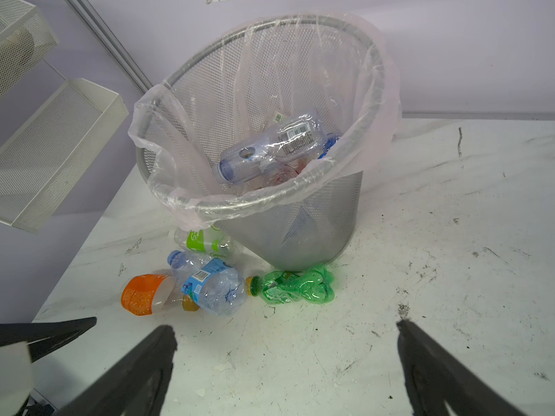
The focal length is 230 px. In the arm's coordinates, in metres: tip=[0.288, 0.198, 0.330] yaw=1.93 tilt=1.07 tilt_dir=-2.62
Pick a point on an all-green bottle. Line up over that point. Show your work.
All-green bottle: at (280, 286)
Spot straight below the gripper: (341, 354)
Gap right in the picture ≈ -0.075 m
Gap up in the picture ≈ 0.085 m
Picture right, in the arm's axes = (cos(yaw), sin(yaw)) = (cos(1.93), sin(1.93)) = (-0.352, 0.936)
Picture up, in the arm's axes = (-sin(yaw), cos(yaw)) = (-0.936, -0.352)
Move = gap right × picture right + gap up × picture up = -0.075 × (-0.352, 0.936) + 0.085 × (-0.936, -0.352) = (-0.053, -0.100) m
New position = tip + move = (0.288, 0.198) + (-0.053, -0.100) = (0.235, 0.098) m
Distance to move = √((-0.053)² + (-0.100)²) = 0.113 m
Lined up before moving (within 0.02 m)? 0.113 ≥ 0.02, so no
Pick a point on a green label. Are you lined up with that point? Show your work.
Green label: at (195, 240)
Spot straight below the gripper: (341, 354)
Gap right in the picture ≈ -0.246 m
Gap up in the picture ≈ 0.179 m
Picture right, in the arm's axes = (cos(yaw), sin(yaw)) = (cos(1.93), sin(1.93)) = (-0.352, 0.936)
Picture up, in the arm's axes = (-sin(yaw), cos(yaw)) = (-0.936, -0.352)
Move = gap right × picture right + gap up × picture up = -0.246 × (-0.352, 0.936) + 0.179 × (-0.936, -0.352) = (-0.081, -0.293) m
New position = tip + move = (0.288, 0.198) + (-0.081, -0.293) = (0.207, -0.095) m
Distance to move = √((-0.081)² + (-0.293)²) = 0.304 m
Lined up (within 0.02 m)? 0.304 ≥ 0.02, so no
